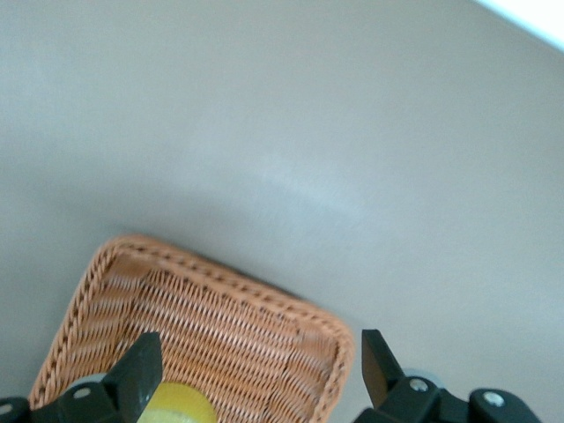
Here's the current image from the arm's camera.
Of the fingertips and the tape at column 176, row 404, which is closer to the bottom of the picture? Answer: the tape at column 176, row 404
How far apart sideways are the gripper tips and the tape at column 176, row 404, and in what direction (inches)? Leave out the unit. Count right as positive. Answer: -3.6
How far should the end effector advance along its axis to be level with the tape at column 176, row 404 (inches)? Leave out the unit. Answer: 5.7
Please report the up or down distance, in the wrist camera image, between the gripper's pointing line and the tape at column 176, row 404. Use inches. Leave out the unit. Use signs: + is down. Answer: +5.5
